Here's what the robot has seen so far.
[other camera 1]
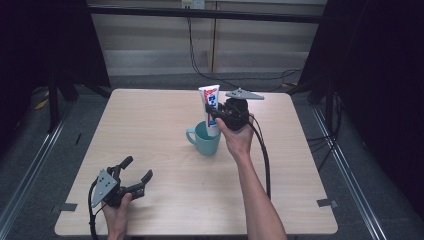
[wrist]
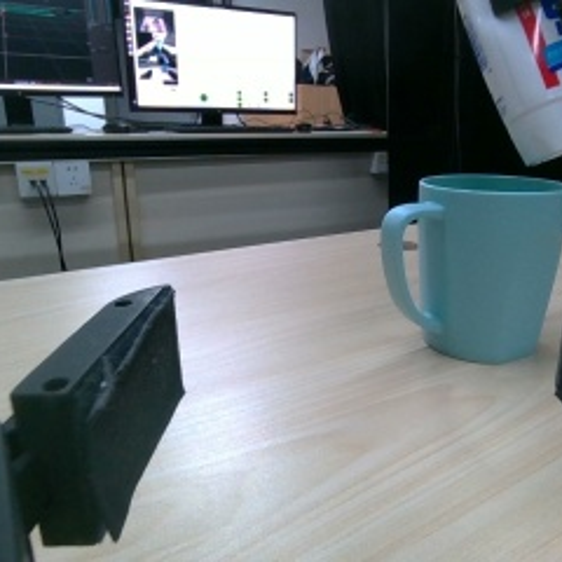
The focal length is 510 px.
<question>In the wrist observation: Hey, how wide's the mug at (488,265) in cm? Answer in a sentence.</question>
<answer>It's about 10.1 centimetres across.</answer>
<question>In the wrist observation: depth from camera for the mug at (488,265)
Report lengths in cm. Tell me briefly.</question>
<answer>Estimated at 27.4 centimetres.</answer>
